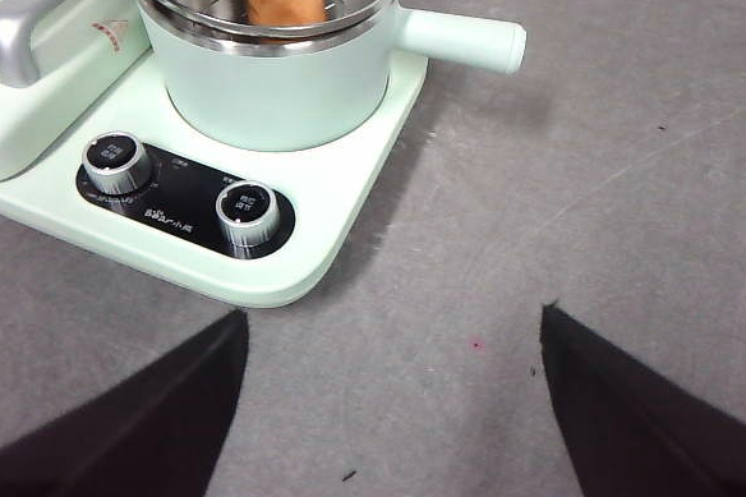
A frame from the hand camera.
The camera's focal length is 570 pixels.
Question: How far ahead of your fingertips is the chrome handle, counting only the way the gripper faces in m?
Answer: about 0.226 m

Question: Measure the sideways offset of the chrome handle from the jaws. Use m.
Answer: left by 0.210 m

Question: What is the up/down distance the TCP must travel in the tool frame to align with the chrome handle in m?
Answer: up by 0.043 m

